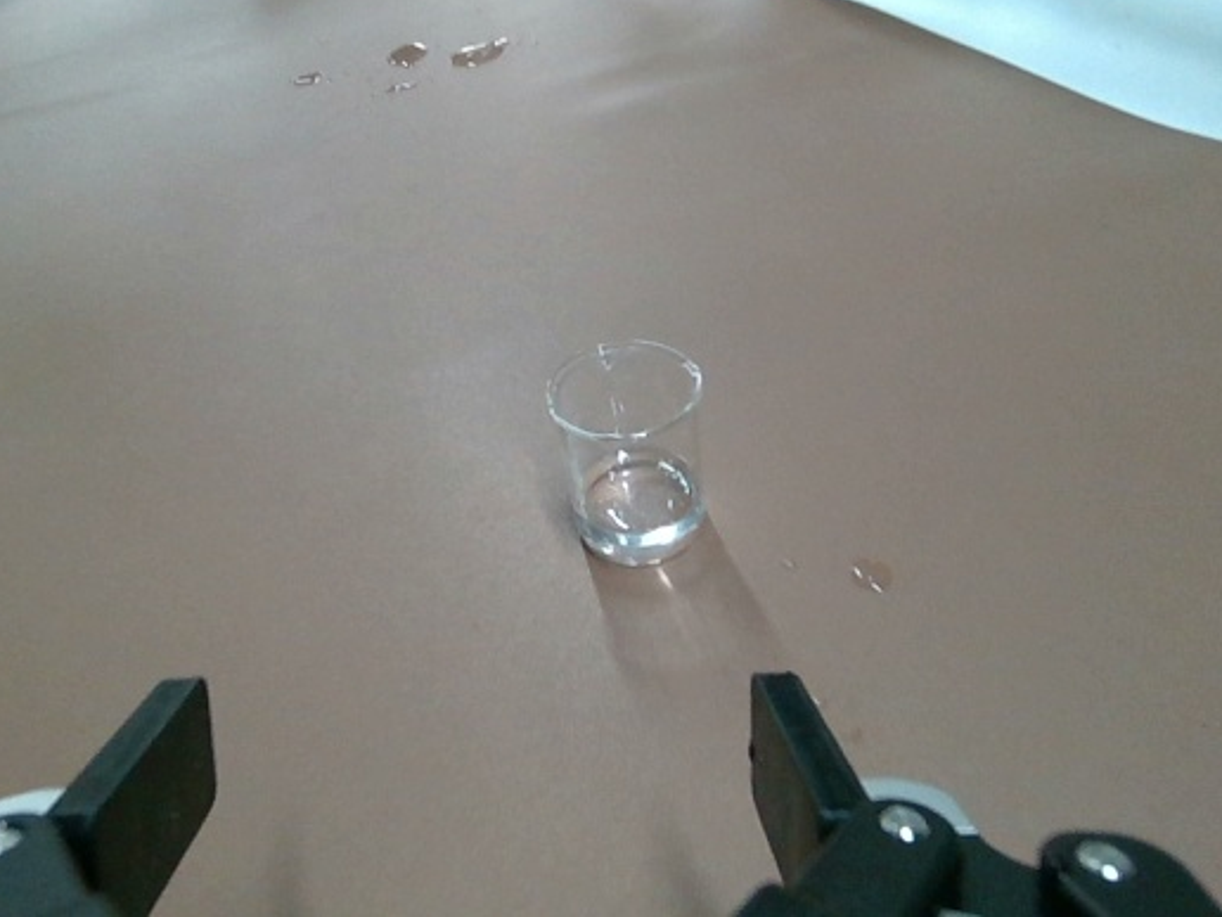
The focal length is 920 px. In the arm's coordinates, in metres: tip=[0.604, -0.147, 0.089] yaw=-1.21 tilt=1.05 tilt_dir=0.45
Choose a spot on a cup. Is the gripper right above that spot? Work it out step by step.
Cup: pixel (659, 496)
Where the gripper would land: (563, 909)
Offset right in the image ≈ 0.037 m
Offset up in the image ≈ 0.108 m
Image right, in the arm's axes = (cos(yaw), sin(yaw)) = (cos(-1.21), sin(-1.21)) = (0.353, -0.936)
Image up, in the arm's axes = (-sin(yaw), cos(yaw)) = (0.936, 0.353)
Move = offset right × image right + offset up × image up = 0.037 × (0.353, -0.936) + 0.108 × (0.936, 0.353) = (0.114, 0.003) m
New position = tip + move = (0.604, -0.147) + (0.114, 0.003) = (0.718, -0.144) m
Length of the move = √(0.114² + 0.003²) = 0.114 m
Lined up (within 0.02 m)? 0.114 ≥ 0.02, so no
